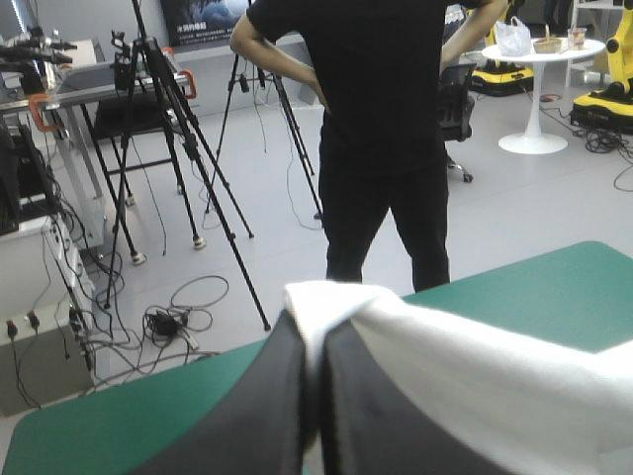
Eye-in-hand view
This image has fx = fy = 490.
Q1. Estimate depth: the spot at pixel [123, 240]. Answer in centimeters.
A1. 314.0 cm from the camera.

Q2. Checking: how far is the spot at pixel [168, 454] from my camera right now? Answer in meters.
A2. Estimated at 0.062 m.

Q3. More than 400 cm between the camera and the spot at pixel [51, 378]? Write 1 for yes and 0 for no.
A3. 0

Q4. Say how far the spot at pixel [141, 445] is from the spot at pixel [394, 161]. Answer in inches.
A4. Best guess: 40.2 in.

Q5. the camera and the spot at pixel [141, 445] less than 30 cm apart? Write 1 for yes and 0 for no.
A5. 0

